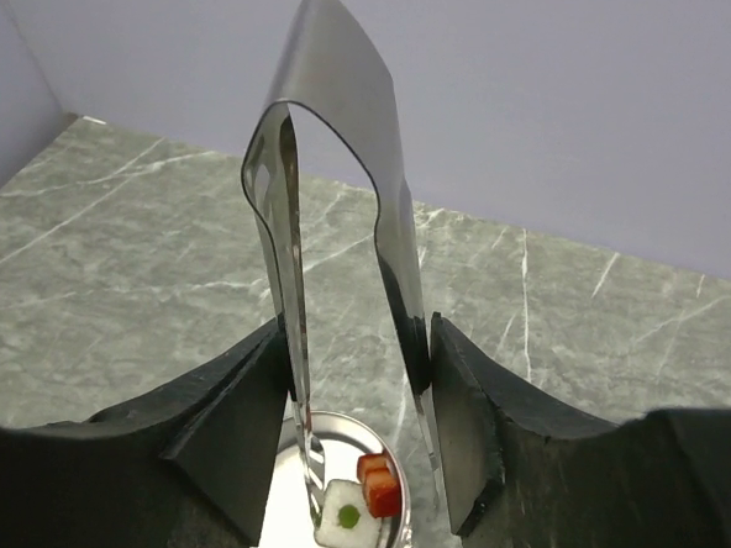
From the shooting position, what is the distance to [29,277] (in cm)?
45.0

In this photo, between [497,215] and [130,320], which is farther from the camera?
[497,215]

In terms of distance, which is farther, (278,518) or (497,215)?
(497,215)

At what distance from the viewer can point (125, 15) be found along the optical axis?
1.520ft

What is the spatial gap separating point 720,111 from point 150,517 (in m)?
0.433

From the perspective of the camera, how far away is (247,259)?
0.463 m

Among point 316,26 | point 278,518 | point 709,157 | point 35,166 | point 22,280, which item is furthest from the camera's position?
point 35,166

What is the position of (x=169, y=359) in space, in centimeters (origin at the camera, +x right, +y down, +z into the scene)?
(-16.1, 7.1, 40.3)

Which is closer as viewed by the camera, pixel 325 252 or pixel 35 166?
pixel 325 252

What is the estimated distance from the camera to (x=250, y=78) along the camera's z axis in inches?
18.48

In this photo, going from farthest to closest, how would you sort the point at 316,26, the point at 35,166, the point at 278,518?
the point at 35,166
the point at 278,518
the point at 316,26

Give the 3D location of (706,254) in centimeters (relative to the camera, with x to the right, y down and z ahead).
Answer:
(32.2, -1.8, 44.6)

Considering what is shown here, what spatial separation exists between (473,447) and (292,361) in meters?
0.074

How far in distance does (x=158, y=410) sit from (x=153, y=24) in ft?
1.612

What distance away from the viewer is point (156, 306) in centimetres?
43.3

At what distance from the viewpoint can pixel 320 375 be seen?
39.6 centimetres

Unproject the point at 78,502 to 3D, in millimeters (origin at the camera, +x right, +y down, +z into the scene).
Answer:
(-30, 24, 51)

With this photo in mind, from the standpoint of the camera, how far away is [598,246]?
476 mm

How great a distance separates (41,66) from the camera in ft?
1.828

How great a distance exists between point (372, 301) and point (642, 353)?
23.6 cm

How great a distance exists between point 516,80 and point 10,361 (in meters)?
0.471

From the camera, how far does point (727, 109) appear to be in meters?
0.344

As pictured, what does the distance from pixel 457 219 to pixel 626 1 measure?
23.4cm
